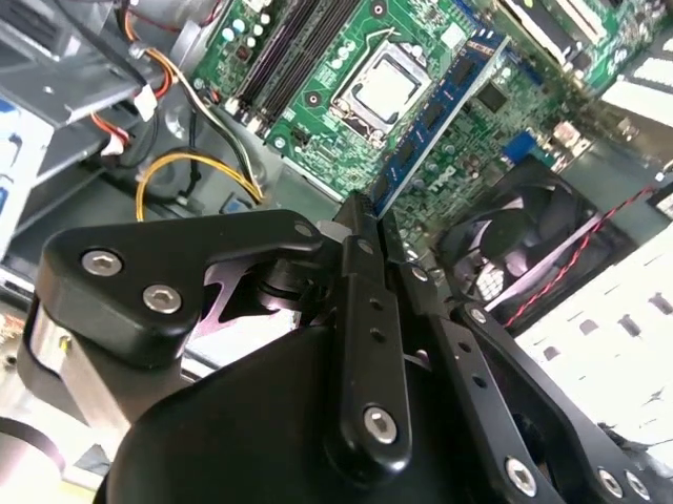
Given the spot at pixel x=74, y=299 and the case fan near x=526, y=225, return the one closer to the camera. The spot at pixel x=74, y=299.
Which sits closer to the camera, the spot at pixel x=73, y=208 or the spot at pixel x=478, y=379, in this frame? The spot at pixel x=478, y=379 sits closer.
What's the difference between how far the spot at pixel x=595, y=395 is and how far the spot at pixel x=113, y=170 is from the camera? Roughly 14.8 centimetres.
So how far away from us is the spot at pixel x=29, y=198 in this picture? Maybe 22.9 centimetres.
